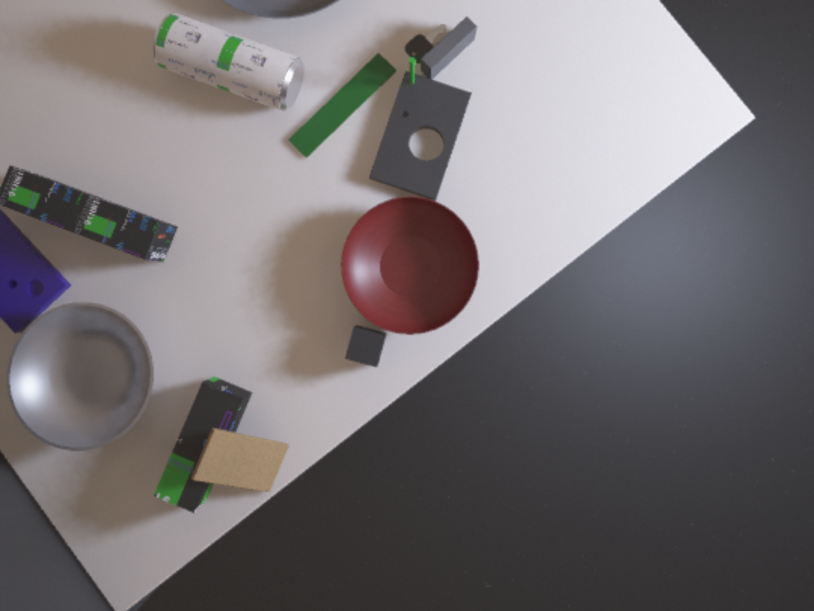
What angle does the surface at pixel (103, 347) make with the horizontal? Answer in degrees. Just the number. 0
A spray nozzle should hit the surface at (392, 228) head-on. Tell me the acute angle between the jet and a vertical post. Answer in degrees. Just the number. 30
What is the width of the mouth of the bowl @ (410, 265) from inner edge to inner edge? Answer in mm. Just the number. 126
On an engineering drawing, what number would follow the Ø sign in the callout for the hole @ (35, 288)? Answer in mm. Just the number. 16
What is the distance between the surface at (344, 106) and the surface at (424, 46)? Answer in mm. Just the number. 100
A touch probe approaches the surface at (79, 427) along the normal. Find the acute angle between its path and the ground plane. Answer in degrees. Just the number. 45
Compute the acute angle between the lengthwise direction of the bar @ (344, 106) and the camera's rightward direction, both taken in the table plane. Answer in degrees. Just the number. 45
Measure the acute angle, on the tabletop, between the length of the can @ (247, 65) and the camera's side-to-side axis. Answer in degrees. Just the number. 20
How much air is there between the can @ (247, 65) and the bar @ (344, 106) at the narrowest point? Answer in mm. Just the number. 20
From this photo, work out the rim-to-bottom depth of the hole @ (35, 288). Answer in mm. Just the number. 5
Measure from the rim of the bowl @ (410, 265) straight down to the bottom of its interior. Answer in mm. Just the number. 31
